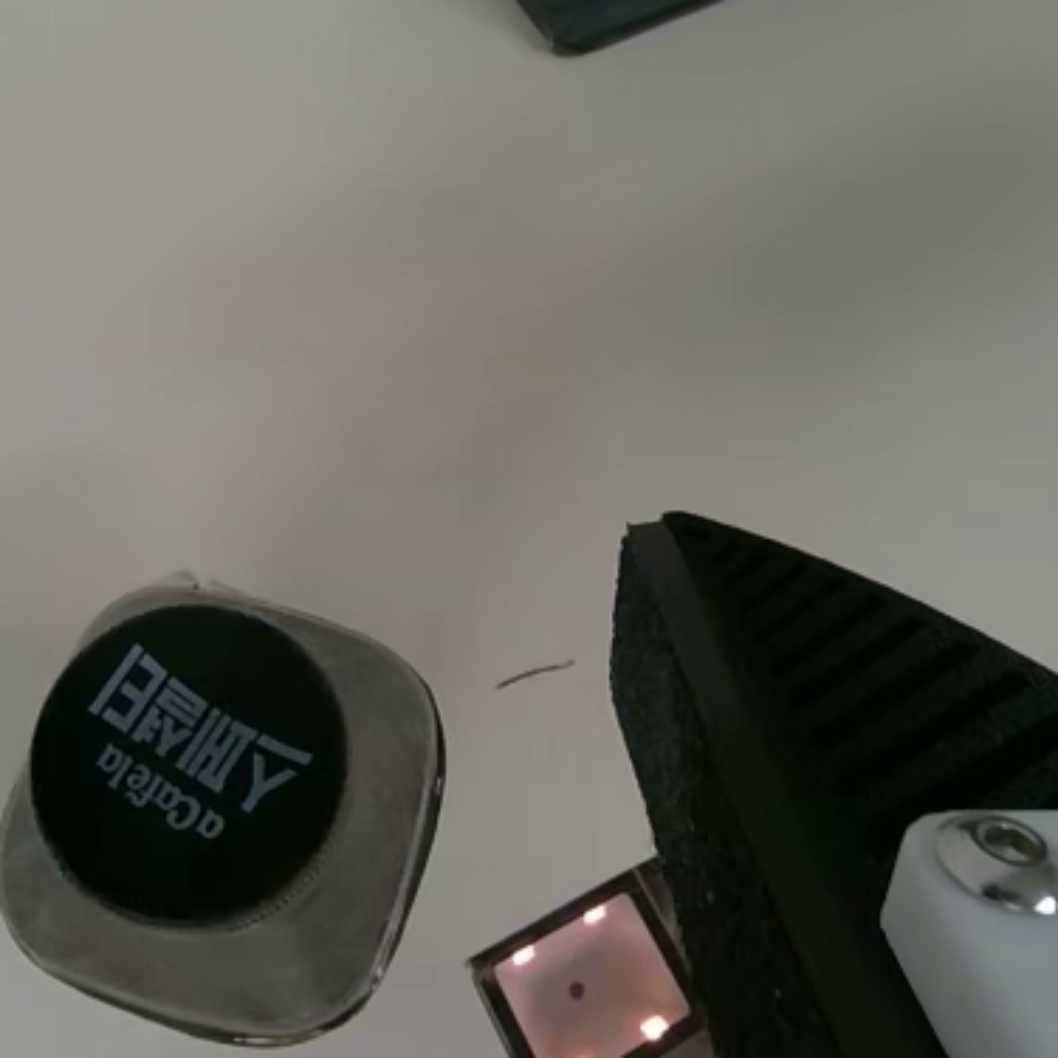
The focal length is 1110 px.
(1) Set the gripper width for the round black cap seen at [190, 734]: how wide is it (metres)? No need to be exact.
Solution: My estimate is 0.04 metres.
